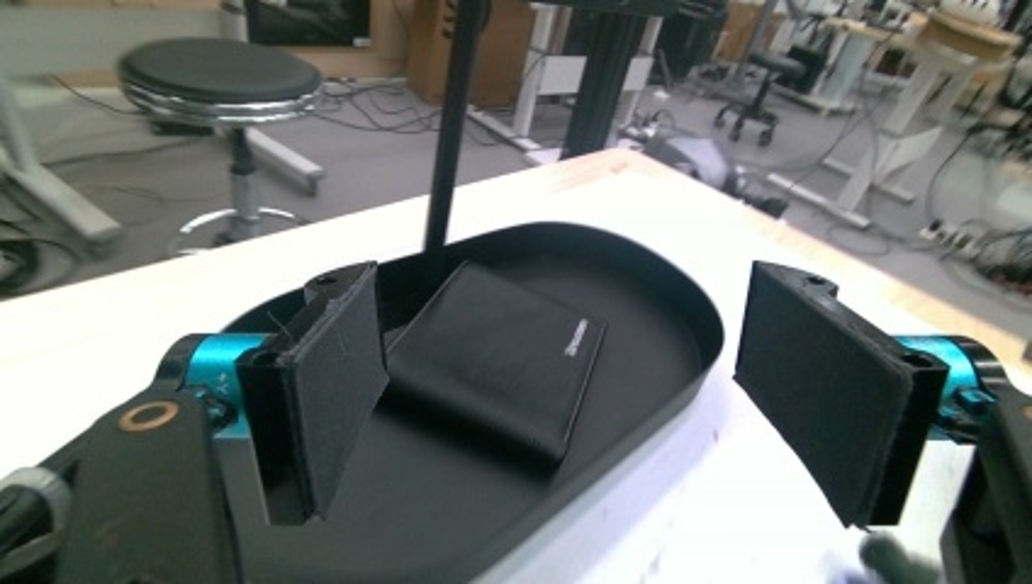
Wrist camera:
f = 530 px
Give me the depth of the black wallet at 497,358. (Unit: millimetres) 269
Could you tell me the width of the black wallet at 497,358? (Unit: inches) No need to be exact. 4
